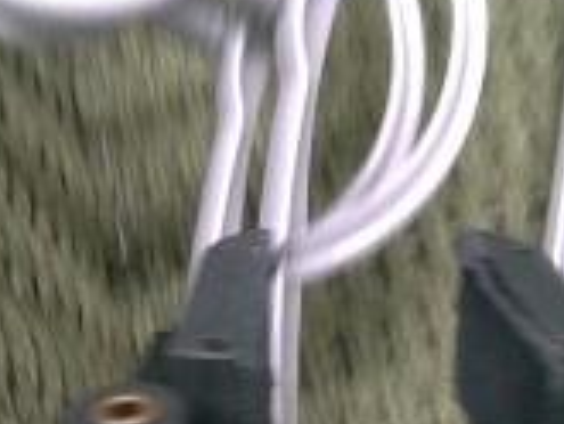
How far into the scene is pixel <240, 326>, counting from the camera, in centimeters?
8.2 cm.

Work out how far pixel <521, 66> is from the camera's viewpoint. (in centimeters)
22.8 cm.

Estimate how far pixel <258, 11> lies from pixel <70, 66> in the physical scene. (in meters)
0.109 m.

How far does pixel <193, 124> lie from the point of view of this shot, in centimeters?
24.1 cm.

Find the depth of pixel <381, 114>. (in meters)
0.229 m.

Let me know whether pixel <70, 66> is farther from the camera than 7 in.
Yes.

